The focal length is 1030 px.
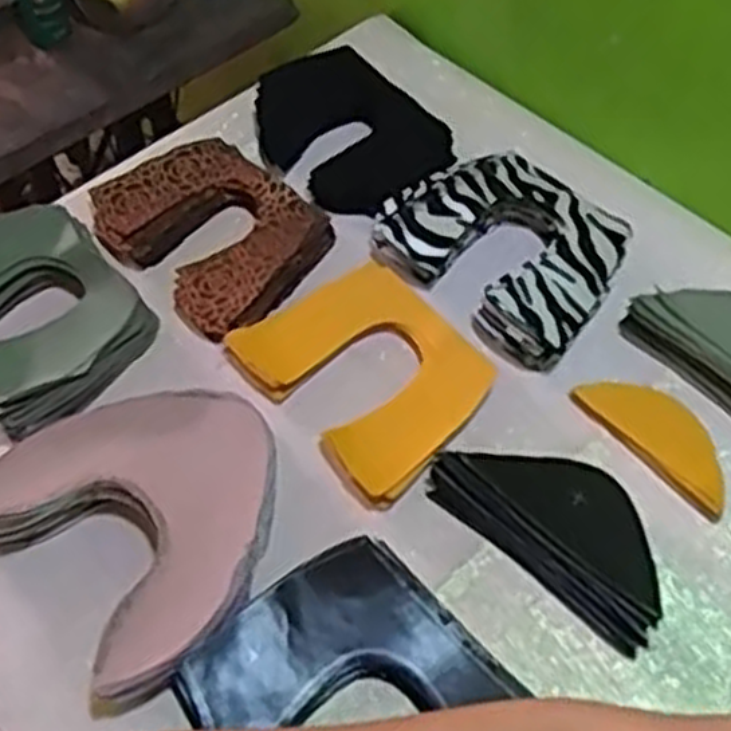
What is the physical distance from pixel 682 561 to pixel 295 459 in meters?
0.241

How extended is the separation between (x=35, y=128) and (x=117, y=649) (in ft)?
1.644

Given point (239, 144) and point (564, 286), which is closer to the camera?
point (564, 286)

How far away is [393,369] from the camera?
724mm

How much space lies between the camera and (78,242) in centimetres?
74.3

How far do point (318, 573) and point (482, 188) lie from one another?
32.0 cm

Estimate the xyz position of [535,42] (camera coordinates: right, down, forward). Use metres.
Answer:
(0.145, -0.275, 0.859)

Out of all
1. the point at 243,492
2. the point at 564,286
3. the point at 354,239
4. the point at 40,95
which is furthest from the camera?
the point at 40,95

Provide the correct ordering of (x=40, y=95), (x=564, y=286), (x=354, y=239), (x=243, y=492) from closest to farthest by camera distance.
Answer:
(x=243, y=492) < (x=564, y=286) < (x=354, y=239) < (x=40, y=95)

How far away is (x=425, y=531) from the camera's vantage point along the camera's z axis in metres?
0.671

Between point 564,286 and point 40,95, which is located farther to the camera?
point 40,95

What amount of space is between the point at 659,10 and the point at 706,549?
0.368 m

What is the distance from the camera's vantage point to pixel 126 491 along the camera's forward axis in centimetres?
63.8

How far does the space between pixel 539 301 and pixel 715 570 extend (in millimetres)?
189

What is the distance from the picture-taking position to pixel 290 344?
723 mm

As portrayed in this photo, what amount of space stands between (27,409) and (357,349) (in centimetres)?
23.0

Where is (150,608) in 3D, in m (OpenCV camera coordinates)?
(-0.120, 0.132, 0.591)

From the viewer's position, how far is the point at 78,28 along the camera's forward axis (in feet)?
3.147

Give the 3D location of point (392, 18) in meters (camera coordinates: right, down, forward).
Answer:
(0.027, -0.332, 0.954)

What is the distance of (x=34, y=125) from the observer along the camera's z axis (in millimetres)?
881

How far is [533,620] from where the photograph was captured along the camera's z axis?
638 millimetres

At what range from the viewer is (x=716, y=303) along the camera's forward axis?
731 mm
